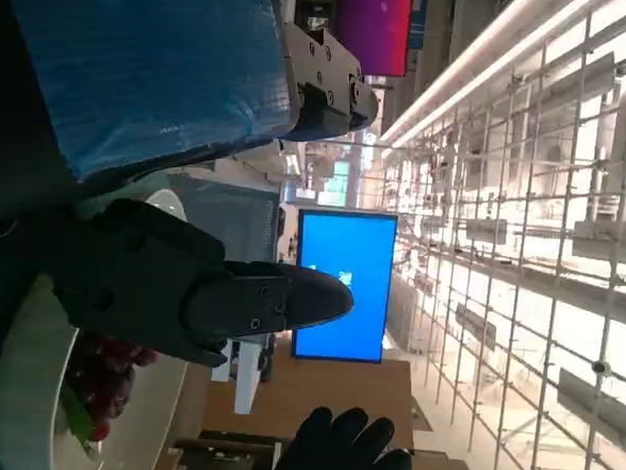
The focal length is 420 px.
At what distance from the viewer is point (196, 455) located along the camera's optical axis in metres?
2.876

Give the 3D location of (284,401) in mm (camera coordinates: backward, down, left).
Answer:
(-3220, 1279, 218)

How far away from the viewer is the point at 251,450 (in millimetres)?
2975

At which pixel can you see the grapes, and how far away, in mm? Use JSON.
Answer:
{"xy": [103, 369], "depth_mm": 295}

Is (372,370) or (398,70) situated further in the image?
(372,370)

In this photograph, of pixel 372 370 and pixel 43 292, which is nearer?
pixel 43 292

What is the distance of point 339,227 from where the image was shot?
143.2 centimetres

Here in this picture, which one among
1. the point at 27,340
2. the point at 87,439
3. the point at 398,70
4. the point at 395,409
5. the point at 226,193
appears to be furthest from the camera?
the point at 395,409

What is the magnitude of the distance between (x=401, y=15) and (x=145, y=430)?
1710 mm

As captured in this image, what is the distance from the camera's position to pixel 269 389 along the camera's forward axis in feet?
10.683

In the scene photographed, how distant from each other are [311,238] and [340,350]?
0.408 meters

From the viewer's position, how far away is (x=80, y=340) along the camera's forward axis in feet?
0.959

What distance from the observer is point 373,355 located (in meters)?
1.479

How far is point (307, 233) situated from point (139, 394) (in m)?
1.069

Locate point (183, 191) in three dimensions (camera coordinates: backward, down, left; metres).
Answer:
(-1.145, -0.121, 0.358)

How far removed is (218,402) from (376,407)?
1237mm

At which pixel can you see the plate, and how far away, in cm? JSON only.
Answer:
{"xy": [22, 399], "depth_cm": 19.9}

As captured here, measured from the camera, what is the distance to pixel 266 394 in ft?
10.657

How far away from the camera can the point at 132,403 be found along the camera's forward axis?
38.1cm
